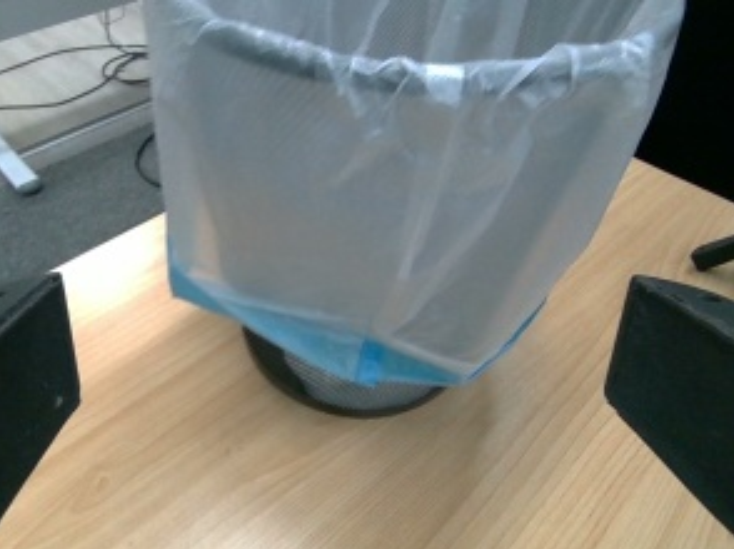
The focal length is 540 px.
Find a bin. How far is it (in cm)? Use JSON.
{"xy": [398, 136], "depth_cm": 18.1}
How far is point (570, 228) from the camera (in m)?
0.224
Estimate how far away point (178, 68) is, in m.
0.208
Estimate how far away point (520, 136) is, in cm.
18.5
